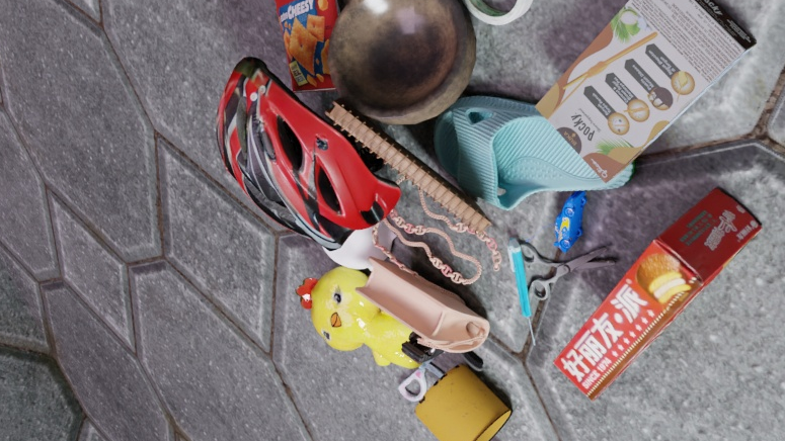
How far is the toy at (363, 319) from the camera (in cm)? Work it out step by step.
Opposite edges: (330, 269), (411, 369)
Real span across the line of sight ≈ 18.4 cm
Span in the image = √((411 − 330)² + (369 − 269)²) = 129 px
Focal length ≈ 930 px
Depth = focal length × real span / span in the image = 930 × 18.4 / 129 = 132.7 cm
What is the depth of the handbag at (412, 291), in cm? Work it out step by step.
Opposite edges: (373, 237), (489, 334)
Real span across the line of sight ≈ 19.4 cm
Span in the image = √((489 − 373)² + (334 − 237)²) = 151 px
Depth = focal length × real span / span in the image = 930 × 19.4 / 151 = 119.5 cm
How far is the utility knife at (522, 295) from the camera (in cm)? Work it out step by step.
Opposite edges: (513, 238), (531, 340)
Real span across the line of sight ≈ 12.4 cm
Span in the image = √((531 − 513)² + (340 − 238)²) = 104 px
Depth = focal length × real span / span in the image = 930 × 12.4 / 104 = 110.9 cm
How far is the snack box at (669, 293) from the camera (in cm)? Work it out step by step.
Opposite edges: (740, 201), (568, 378)
Real span across the line of sight ≈ 24.3 cm
Span in the image = √((740 − 568)² + (378 − 201)²) = 247 px
Depth = focal length × real span / span in the image = 930 × 24.3 / 247 = 91.5 cm
